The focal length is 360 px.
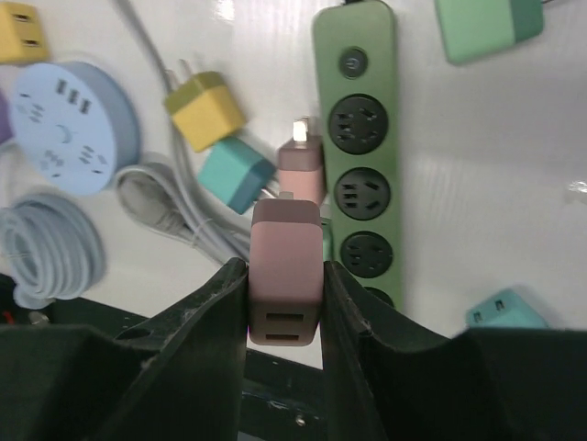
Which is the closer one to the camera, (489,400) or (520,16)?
(489,400)

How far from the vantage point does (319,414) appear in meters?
0.374

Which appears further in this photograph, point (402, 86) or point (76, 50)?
point (76, 50)

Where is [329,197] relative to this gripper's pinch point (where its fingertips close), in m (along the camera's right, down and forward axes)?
(0.028, -0.032, 0.093)

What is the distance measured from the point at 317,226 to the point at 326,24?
0.131 meters

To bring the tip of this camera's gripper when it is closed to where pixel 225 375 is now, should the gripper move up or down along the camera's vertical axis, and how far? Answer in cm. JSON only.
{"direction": "down", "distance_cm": 2.3}

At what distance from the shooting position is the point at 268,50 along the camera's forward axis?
0.801 feet

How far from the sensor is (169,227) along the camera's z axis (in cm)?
28.5

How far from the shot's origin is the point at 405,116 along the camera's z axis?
0.234 meters

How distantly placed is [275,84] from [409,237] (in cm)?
14.7

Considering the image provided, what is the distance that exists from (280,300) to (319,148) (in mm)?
134

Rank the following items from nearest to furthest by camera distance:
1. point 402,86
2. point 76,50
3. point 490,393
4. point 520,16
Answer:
point 490,393 → point 520,16 → point 402,86 → point 76,50

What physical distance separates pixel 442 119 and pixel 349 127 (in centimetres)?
6.2

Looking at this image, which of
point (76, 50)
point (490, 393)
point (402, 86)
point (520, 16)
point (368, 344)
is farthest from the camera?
point (76, 50)

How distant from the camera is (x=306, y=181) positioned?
0.231m

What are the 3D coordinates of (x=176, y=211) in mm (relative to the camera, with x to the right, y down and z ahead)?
(-93, -5, 291)

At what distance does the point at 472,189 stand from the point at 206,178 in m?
0.188

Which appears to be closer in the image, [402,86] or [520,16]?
[520,16]

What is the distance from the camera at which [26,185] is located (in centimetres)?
36.9

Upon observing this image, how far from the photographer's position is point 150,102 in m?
0.287

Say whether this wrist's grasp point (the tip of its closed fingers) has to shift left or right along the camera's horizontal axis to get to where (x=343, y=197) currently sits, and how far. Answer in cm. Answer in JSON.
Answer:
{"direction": "right", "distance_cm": 3.7}

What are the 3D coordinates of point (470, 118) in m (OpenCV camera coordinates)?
(0.112, -0.062, 0.223)

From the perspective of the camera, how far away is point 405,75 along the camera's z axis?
8.84 inches

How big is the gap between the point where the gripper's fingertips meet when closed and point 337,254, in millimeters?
115

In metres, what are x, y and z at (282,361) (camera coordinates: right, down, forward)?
(-0.008, 0.144, 0.361)

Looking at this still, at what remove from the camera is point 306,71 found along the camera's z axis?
24.2cm

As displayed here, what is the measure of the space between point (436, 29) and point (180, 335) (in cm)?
22.3
